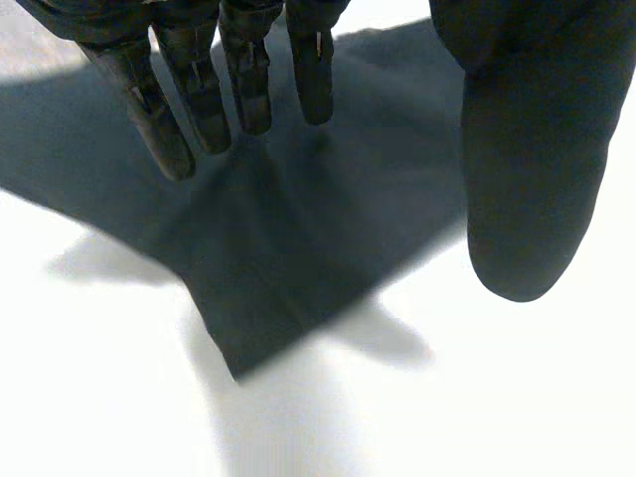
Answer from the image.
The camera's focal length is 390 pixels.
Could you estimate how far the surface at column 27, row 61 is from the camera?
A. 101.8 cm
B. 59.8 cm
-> B.
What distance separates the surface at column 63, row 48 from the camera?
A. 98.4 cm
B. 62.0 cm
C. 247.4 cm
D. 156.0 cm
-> B.
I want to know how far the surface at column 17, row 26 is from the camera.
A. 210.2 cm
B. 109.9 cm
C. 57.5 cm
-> C.
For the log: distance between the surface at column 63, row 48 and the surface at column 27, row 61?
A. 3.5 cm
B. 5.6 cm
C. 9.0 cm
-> B.
